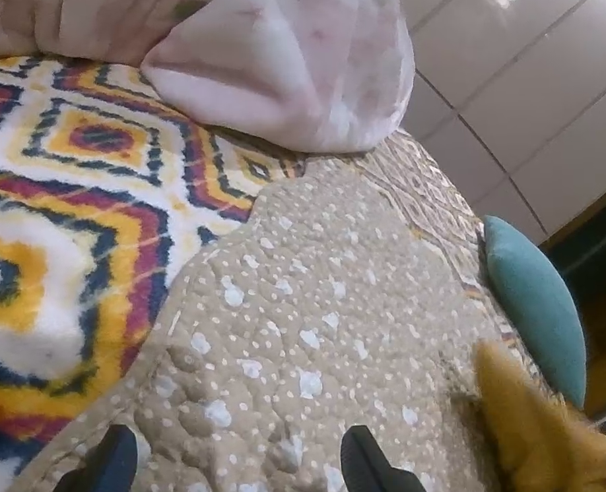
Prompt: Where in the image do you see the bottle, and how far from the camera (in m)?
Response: I don't see the bottle anywhere in the frame.

Prompt: Locate a quilt and estimate the distance from the camera (m).
Response: (298, 346), 0.20 m

Prompt: the depth at point (472, 314) (m)? Roughly is fine.
Response: Depth: 0.53 m.

Prompt: From the camera, how far is point (88, 409) (m)? Roughly is fine.
Response: Somewhere near 0.11 m.

